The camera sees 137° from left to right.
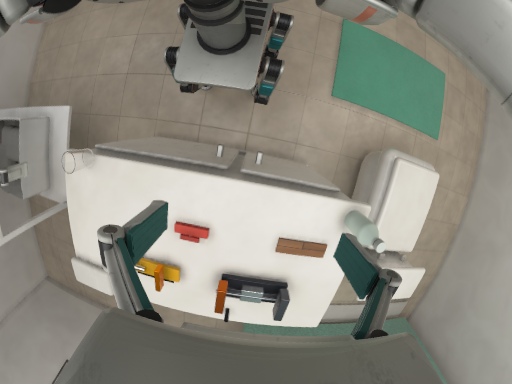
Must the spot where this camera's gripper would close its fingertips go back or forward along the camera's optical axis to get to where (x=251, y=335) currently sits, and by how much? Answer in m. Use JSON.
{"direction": "back", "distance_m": 0.118}

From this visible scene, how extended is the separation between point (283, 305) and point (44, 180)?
1351 mm

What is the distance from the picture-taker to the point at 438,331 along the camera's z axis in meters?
1.30

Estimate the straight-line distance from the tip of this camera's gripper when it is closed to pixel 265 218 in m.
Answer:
0.45

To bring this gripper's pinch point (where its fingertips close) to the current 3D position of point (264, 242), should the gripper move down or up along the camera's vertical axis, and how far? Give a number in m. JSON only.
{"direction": "down", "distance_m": 0.121}

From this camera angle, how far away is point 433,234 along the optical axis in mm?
1493

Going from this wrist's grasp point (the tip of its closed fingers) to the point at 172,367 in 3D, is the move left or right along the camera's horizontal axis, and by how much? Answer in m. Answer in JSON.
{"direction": "left", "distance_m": 0.017}

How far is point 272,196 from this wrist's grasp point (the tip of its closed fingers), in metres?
0.43

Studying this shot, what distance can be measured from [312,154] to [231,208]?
0.85 m

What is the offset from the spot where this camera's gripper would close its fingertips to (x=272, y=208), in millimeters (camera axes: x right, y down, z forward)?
(47, 15, 438)

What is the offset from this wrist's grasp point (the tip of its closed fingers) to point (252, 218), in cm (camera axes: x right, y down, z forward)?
(-1.0, 4.4, 44.6)

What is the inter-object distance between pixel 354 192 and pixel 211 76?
1077 millimetres

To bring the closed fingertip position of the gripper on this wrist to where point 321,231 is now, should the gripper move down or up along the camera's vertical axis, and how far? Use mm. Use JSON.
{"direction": "down", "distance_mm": 89}

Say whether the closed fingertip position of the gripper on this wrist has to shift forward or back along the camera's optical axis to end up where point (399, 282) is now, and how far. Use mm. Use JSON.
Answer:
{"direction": "back", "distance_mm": 65}

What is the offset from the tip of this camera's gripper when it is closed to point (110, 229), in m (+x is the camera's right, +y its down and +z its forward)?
(-0.082, -0.011, -0.068)

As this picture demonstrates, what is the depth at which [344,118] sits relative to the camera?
1230 millimetres

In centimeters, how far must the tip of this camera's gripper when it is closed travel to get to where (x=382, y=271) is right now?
10.0

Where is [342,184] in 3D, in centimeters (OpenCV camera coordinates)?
(57.6, -5.0, 135.1)

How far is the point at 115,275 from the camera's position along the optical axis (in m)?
0.08

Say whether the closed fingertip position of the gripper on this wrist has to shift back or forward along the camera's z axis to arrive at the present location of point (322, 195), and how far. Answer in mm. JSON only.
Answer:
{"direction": "forward", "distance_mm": 438}
